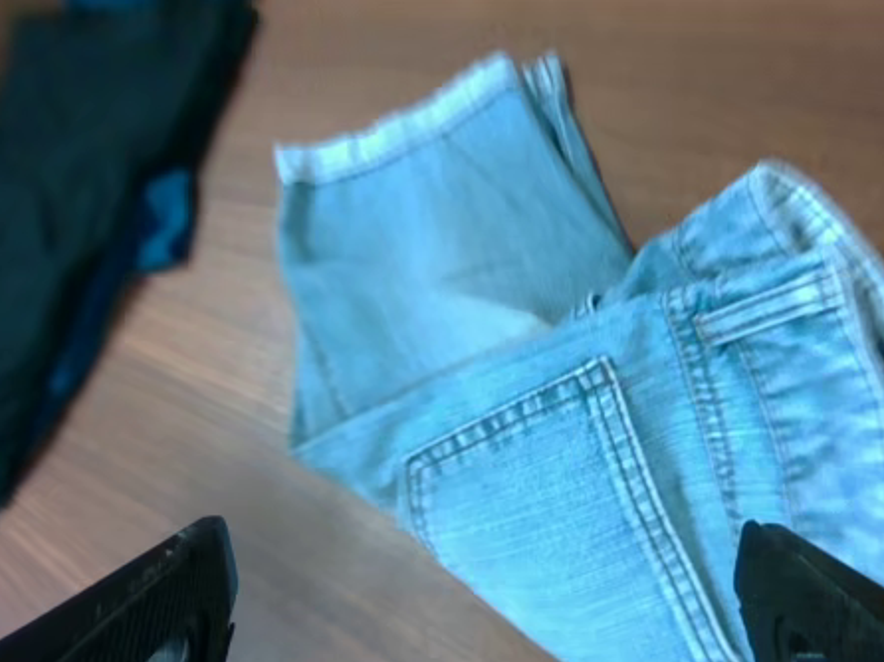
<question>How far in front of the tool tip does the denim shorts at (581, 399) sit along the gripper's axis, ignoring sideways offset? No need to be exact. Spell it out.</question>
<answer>One hundred fifty-five millimetres</answer>
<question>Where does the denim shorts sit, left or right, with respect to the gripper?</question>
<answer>Right</answer>
